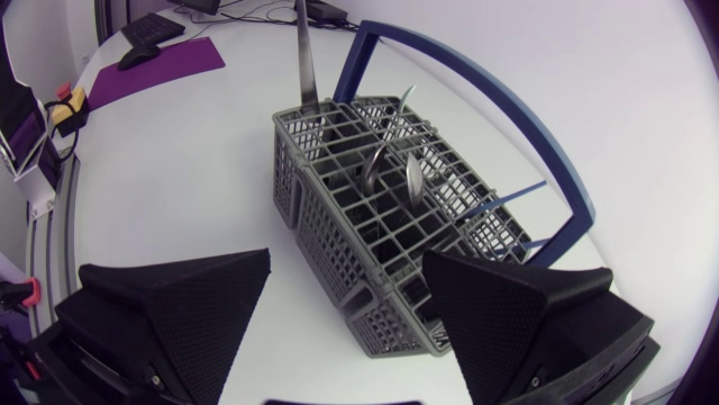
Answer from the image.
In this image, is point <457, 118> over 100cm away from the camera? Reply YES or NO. NO
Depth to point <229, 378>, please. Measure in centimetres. 16.1
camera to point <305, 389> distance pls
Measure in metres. 0.173
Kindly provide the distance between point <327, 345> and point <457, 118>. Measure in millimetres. 544
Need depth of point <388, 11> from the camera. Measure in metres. 0.728
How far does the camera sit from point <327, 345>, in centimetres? 20.6
